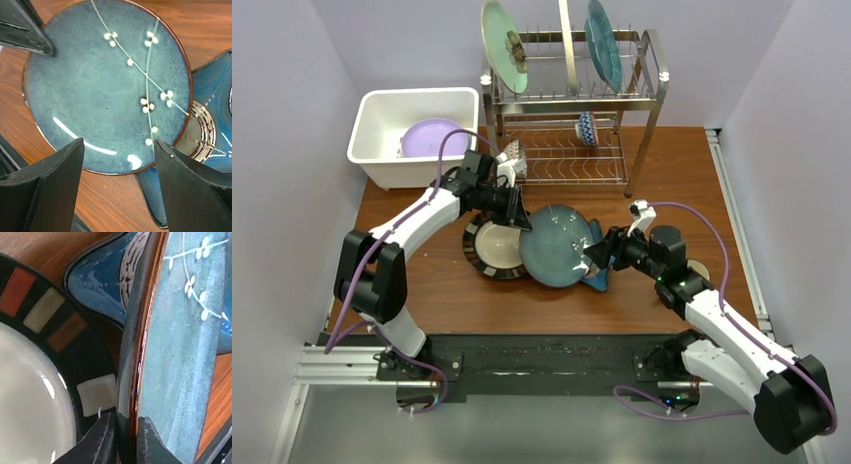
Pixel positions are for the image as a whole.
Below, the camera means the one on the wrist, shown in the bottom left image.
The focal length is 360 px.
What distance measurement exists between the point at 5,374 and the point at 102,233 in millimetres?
133

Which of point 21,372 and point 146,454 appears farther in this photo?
point 21,372

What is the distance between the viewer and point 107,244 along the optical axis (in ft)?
0.790

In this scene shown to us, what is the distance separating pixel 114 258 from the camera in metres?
0.240

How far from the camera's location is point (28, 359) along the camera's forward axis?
0.691ft

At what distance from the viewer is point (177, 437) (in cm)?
20.8

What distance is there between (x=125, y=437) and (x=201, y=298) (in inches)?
4.77

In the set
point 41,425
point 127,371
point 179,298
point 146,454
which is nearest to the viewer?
point 146,454

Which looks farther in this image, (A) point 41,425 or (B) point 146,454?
(A) point 41,425

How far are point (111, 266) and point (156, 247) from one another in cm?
11.3

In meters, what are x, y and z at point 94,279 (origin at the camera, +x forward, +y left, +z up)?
(0.236, 0.014, 0.044)

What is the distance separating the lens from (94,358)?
0.226m

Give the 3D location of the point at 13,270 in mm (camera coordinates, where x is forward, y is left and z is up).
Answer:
(189, 52, 40)

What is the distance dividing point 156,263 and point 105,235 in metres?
0.162

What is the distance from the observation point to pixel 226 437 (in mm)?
419

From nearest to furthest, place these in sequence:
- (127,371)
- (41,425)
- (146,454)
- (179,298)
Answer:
(146,454), (127,371), (179,298), (41,425)

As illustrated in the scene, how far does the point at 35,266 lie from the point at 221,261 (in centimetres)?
12.5

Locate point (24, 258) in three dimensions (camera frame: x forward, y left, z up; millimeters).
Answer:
(243, 60, 59)

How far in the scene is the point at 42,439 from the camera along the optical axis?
0.223m

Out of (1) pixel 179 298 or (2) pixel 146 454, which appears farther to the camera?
(1) pixel 179 298

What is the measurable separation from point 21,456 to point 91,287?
113 mm

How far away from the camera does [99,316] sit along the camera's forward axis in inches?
9.25

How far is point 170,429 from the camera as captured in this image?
0.198 meters
